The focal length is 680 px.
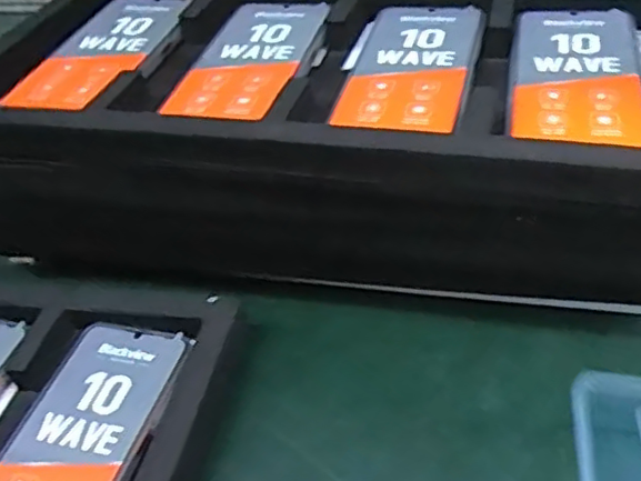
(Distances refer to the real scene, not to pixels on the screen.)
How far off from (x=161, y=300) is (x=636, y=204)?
0.312 meters

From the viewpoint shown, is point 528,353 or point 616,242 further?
point 528,353

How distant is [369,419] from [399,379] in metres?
0.033

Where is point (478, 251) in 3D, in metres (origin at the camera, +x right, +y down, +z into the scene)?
(0.096, 0.007, 0.404)

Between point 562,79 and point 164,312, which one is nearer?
point 562,79

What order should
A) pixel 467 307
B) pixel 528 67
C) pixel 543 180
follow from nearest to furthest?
pixel 543 180, pixel 528 67, pixel 467 307

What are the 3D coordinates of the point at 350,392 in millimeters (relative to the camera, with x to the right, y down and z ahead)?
(19, 95, 428)

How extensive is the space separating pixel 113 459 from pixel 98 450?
0.036 feet

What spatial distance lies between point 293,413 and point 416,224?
0.137 metres

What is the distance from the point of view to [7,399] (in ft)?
1.505

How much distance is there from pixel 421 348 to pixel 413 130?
0.146 metres

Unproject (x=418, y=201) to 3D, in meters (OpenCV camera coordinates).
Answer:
(0.056, -0.022, 0.382)

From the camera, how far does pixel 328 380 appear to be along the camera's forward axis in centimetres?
43.6

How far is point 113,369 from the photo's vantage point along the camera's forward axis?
0.446m

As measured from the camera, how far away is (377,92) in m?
0.430

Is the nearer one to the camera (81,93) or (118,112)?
(118,112)

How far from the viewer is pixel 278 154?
1.252ft

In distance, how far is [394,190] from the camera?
0.380 m

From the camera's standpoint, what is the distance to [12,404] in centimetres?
45.6

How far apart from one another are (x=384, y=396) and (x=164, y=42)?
30.9cm

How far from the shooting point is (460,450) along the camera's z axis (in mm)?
383

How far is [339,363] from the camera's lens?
44.7 centimetres

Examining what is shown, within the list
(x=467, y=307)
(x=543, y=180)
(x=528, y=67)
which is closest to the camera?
(x=543, y=180)
